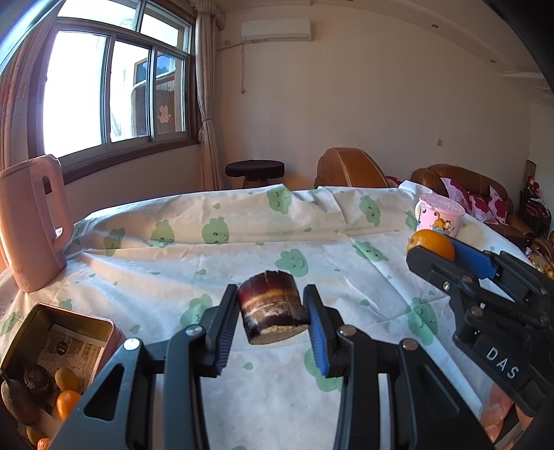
Does point (352, 126) appear deeper in the image than point (342, 216)? Reply YES or NO.
=> YES
How far is point (365, 373) from where the picture was taken? Answer in a sentence.
=> From the lens, point (365, 373) is about 0.05 m away.
Estimate how far from the lens point (274, 60) is. Answer in a sentence.
=> The estimated depth of point (274, 60) from the camera is 1.79 m.
what is distance between point (342, 216) and point (328, 236)
Answer in a sentence.
=> The distance from point (342, 216) to point (328, 236) is 0.05 m.
closest to cam between point (371, 83) and point (345, 160)? Answer in a sentence.
=> Weighing point (371, 83) against point (345, 160) for camera distance, the nearer is point (345, 160).
What distance separates point (328, 236) from the camera? Answer in a sentence.
=> Point (328, 236) sits 0.35 m from the camera.
